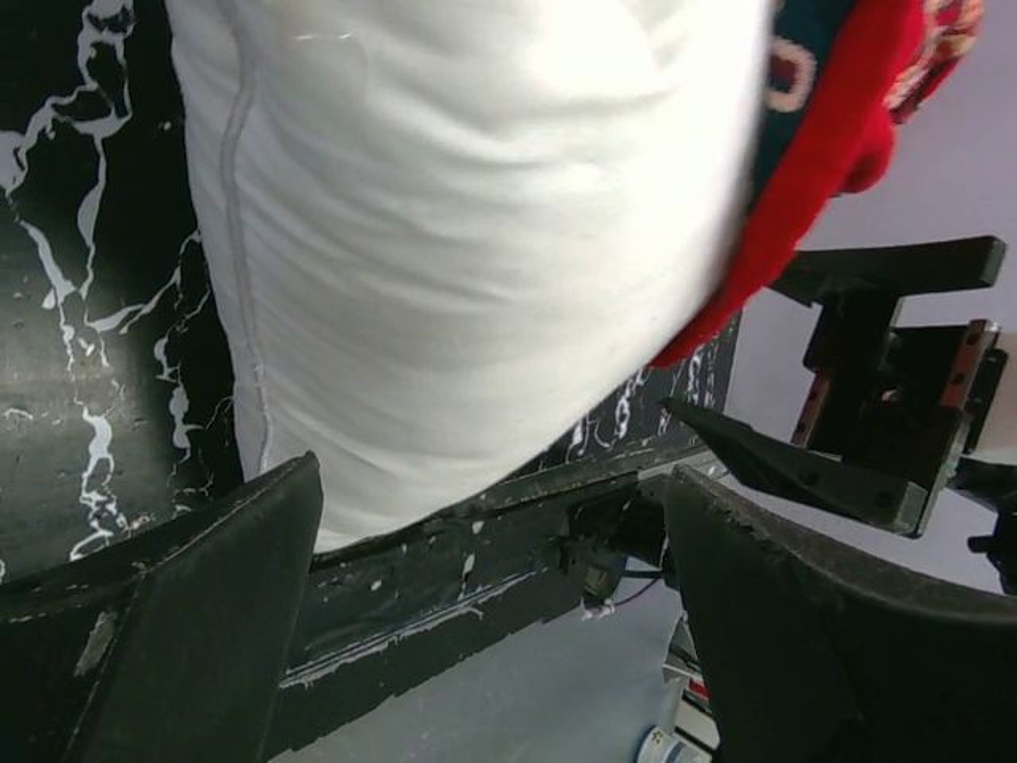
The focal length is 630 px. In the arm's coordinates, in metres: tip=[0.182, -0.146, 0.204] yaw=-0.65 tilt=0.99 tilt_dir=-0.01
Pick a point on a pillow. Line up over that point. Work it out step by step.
Pillow: pixel (467, 205)
Where the gripper would land: (271, 379)
Offset right in the picture ≈ 0.013 m
Offset up in the picture ≈ 0.057 m
Picture right, in the arm's axes = (cos(yaw), sin(yaw)) = (cos(-0.65), sin(-0.65)) = (0.796, -0.605)
Picture up, in the arm's axes = (-sin(yaw), cos(yaw)) = (0.605, 0.796)
Move = offset right × picture right + offset up × picture up = 0.013 × (0.796, -0.605) + 0.057 × (0.605, 0.796) = (0.045, 0.038) m
Goal = tip + move = (0.182, -0.146) + (0.045, 0.038) = (0.227, -0.108) m
Distance to move = √(0.045² + 0.038²) = 0.059 m
Lined up before moving (within 0.02 m)? 0.059 ≥ 0.02, so no
